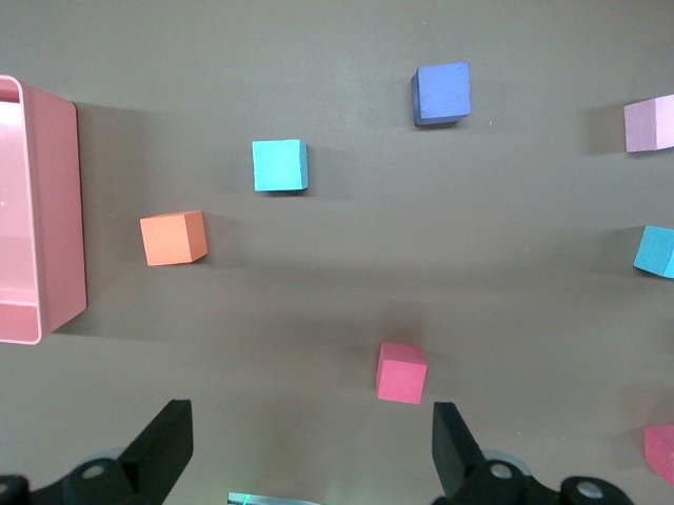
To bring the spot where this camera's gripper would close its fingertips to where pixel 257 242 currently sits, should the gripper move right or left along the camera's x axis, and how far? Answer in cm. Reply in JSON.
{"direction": "left", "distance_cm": 10.7}

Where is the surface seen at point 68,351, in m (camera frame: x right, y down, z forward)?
(-0.423, 0.148, 0.630)

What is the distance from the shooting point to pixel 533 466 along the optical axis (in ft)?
2.066

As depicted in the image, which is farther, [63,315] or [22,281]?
[22,281]

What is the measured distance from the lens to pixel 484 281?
22.69 inches

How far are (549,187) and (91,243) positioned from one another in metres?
0.653

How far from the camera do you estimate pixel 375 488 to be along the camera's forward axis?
25.61 inches

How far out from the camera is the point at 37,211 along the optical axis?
0.491 m

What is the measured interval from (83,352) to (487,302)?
2.022ft

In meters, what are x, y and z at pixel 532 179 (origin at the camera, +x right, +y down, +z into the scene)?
(0.258, -0.105, 0.546)

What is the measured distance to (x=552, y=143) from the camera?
535 mm

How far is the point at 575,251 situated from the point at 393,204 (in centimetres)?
26.2

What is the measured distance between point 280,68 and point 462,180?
0.284 metres

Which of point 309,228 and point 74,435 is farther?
point 74,435

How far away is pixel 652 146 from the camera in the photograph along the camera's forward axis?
1.599 ft

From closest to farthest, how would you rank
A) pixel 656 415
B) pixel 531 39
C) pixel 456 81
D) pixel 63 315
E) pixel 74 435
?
pixel 456 81
pixel 531 39
pixel 63 315
pixel 656 415
pixel 74 435

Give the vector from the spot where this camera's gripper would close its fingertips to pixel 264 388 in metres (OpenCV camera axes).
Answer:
(-0.105, 0.140, 0.461)

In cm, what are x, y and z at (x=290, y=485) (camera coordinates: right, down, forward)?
(-8.1, 37.1, 65.8)

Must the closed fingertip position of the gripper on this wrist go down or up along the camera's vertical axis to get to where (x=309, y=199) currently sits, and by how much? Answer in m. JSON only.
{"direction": "up", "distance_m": 0.142}

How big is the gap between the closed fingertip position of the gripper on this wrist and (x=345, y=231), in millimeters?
420

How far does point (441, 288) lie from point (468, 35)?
335mm

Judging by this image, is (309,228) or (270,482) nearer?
(309,228)

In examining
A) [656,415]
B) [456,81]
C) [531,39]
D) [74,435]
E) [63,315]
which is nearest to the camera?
[456,81]

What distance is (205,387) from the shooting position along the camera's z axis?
0.630 m

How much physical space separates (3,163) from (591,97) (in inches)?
31.67

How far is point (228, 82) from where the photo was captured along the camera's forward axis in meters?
0.540

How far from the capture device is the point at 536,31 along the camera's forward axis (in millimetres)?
510
